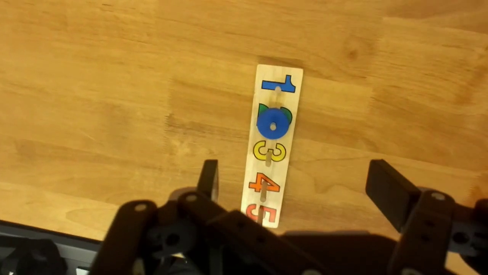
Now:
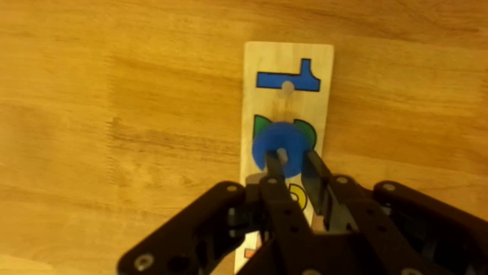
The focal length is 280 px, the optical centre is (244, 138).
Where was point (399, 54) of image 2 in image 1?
[328, 87]
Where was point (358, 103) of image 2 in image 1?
[308, 111]
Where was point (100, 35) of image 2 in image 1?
[166, 67]
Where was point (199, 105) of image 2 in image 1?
[221, 108]
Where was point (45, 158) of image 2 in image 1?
[123, 136]
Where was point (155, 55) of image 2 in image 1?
[197, 80]
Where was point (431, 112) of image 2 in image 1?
[345, 117]
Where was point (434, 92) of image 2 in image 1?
[346, 107]
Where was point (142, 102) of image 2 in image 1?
[187, 105]
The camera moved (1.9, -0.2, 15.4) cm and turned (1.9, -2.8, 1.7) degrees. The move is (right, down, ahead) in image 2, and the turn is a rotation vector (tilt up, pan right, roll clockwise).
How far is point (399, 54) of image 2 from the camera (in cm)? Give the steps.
Match in image 1: (328, 87)
Lens distortion: small
With the camera's turn undone = (328, 87) rotated by (-1.9, 2.8, -1.7) degrees = (341, 93)
Parallax in x = 341 − 399 = -58 px
Pixels from centre = 341 − 244 = 97 px
Depth = (focal length × move right − pixels from centre × move ahead) ÷ parallax = (280 × 1.9 − 97 × 15.4) ÷ (-58) = (532 − 1493.8) ÷ (-58) = -961.8 ÷ (-58) = 16.6 cm
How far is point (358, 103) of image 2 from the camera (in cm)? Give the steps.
Match in image 1: (308, 111)
Lens distortion: small
With the camera's turn undone = (308, 111) rotated by (-1.9, 2.8, -1.7) degrees = (322, 118)
Parallax in x = 322 − 358 = -36 px
Pixels from centre = 322 − 244 = 78 px
Depth = (focal length × move right − pixels from centre × move ahead) ÷ parallax = (280 × 1.9 − 78 × 15.4) ÷ (-36) = (532 − 1201.2) ÷ (-36) = -669.2 ÷ (-36) = 18.6 cm
